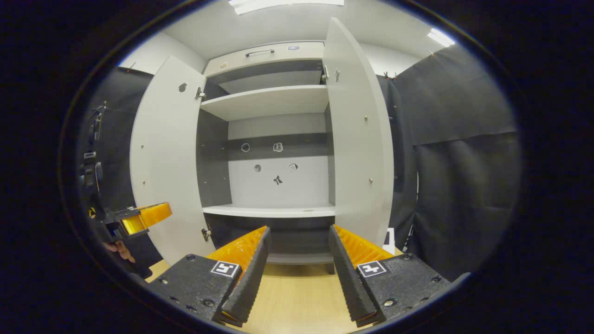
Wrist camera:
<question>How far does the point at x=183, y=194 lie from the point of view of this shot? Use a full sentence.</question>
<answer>Judging by eye, the point at x=183, y=194 is 39.5 centimeters from the camera.</answer>
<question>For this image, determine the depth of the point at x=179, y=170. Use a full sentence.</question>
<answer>Relative to the camera, the point at x=179, y=170 sits at a depth of 38.3 centimeters.</answer>
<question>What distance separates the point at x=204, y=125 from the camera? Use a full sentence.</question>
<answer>The camera sees the point at x=204, y=125 at a depth of 50.5 centimeters.</answer>
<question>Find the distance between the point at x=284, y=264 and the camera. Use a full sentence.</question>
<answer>The distance from the camera to the point at x=284, y=264 is 52.6 centimeters.</answer>
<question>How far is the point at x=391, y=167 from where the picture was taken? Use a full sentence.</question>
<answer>The point at x=391, y=167 has a depth from the camera of 15.6 centimeters.</answer>
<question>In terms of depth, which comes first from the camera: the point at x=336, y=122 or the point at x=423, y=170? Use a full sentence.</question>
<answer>Comparing how far the point at x=336, y=122 and the point at x=423, y=170 are from the camera, the nearer is the point at x=336, y=122.</answer>
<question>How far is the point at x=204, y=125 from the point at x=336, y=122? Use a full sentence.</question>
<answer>The vector from the point at x=204, y=125 to the point at x=336, y=122 has a length of 51.9 centimeters.</answer>
